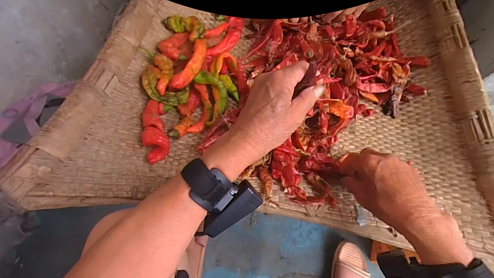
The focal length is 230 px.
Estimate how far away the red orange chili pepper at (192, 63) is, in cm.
39.7
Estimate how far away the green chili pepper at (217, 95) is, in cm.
40.8
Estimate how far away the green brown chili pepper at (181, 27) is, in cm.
44.0
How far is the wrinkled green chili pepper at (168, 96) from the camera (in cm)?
38.5
